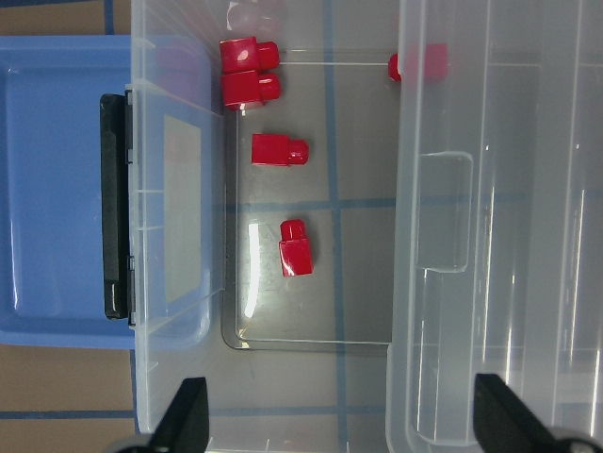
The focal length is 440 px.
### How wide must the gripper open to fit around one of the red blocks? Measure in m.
0.031 m

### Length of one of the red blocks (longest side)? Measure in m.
0.058 m

